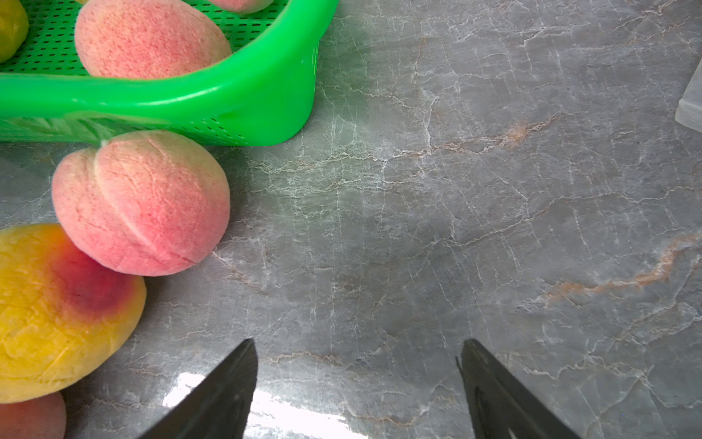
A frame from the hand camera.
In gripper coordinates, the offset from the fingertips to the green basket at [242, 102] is 4.5 centimetres to the left, 8.1 centimetres up and 4.1 centimetres forward.
